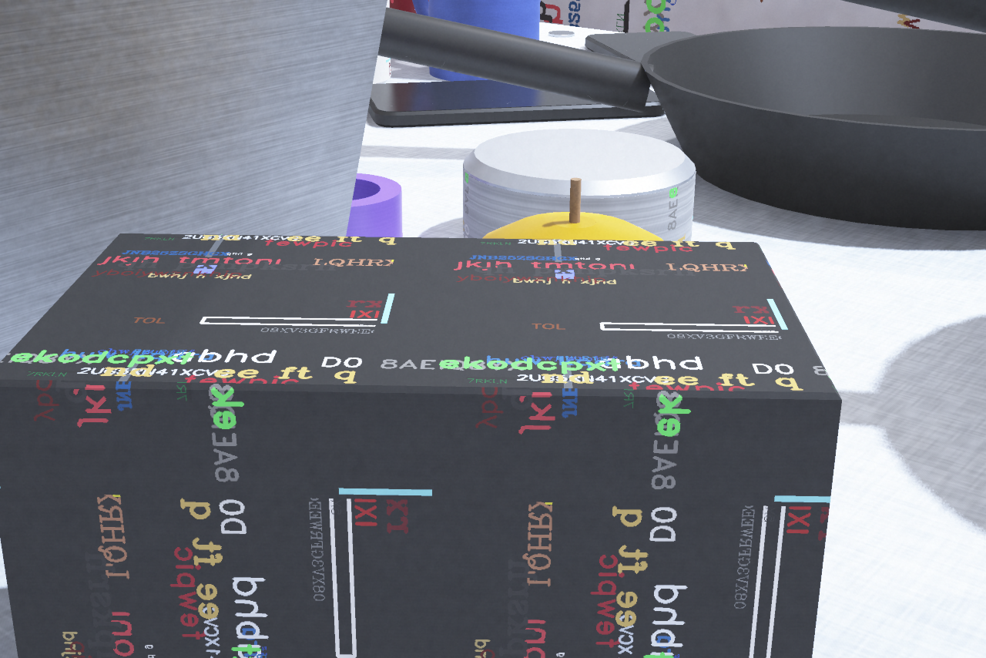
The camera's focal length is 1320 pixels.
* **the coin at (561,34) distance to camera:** 932mm
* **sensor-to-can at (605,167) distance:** 464mm
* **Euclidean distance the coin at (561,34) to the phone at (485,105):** 270mm
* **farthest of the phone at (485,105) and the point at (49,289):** The phone at (485,105)
